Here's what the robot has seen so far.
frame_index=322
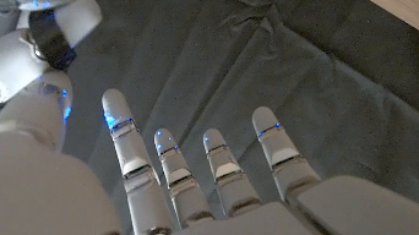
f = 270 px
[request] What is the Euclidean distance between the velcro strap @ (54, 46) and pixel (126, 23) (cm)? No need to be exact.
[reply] Approximately 47 cm.
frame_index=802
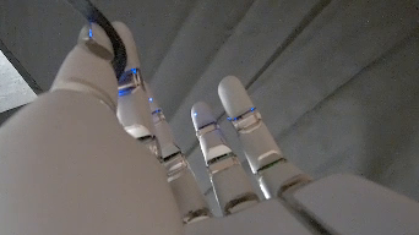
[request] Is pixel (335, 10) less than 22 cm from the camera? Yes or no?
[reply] No.
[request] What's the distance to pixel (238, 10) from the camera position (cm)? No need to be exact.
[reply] Approximately 52 cm.
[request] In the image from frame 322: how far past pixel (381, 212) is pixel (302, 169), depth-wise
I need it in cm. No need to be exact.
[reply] Approximately 5 cm.
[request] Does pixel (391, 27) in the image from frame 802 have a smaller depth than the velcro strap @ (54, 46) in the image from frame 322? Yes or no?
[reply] No.
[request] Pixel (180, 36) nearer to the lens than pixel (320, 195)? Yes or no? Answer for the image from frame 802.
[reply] No.
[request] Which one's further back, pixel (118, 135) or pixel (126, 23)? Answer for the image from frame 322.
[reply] Pixel (126, 23).
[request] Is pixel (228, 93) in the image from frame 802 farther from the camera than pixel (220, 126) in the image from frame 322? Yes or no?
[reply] No.
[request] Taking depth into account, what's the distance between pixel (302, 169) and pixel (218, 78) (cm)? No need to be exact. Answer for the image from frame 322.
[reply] Approximately 41 cm.
